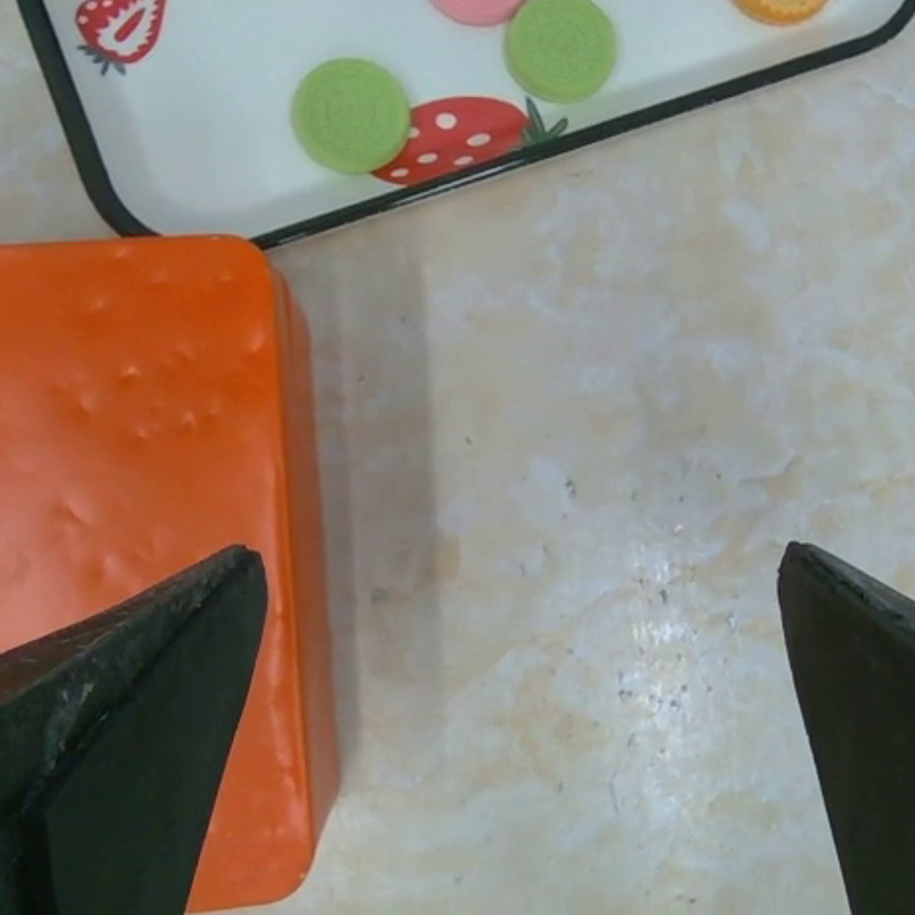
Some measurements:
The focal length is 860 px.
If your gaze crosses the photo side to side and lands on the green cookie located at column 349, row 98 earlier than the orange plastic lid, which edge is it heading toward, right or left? left
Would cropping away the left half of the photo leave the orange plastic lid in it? no
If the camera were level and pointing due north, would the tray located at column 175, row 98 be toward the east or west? west
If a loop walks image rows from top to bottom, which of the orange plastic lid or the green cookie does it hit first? the green cookie
